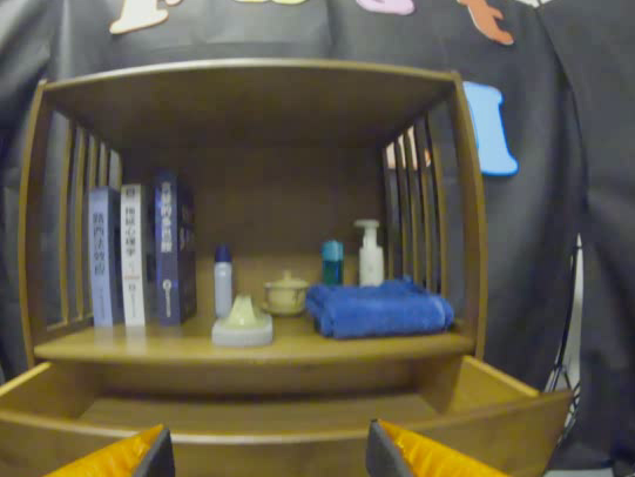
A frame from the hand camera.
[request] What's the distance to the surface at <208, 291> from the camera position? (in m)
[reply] 0.713 meters
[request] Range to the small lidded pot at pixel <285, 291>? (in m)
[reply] 0.641 meters
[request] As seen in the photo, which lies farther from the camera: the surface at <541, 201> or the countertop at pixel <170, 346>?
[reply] the surface at <541, 201>
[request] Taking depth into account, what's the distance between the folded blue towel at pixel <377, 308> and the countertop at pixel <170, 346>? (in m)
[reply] 0.264 meters
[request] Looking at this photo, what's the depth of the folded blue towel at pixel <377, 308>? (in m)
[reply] 0.471 meters
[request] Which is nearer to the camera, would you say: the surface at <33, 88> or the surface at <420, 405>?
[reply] the surface at <420, 405>
